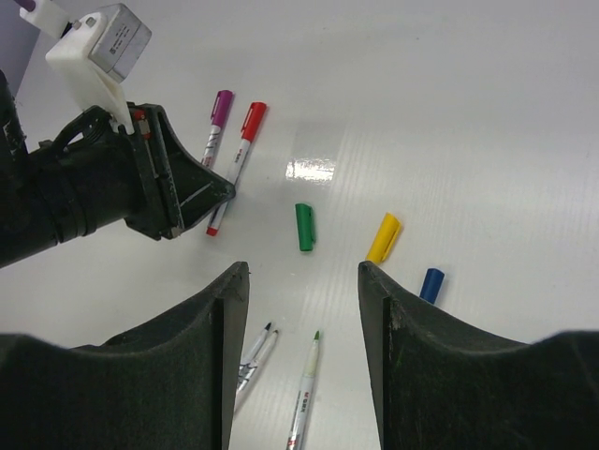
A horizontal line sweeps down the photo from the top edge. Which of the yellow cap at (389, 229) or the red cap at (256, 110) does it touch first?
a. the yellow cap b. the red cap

b. the red cap

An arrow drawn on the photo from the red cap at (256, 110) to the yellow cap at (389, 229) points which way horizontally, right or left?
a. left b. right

b. right

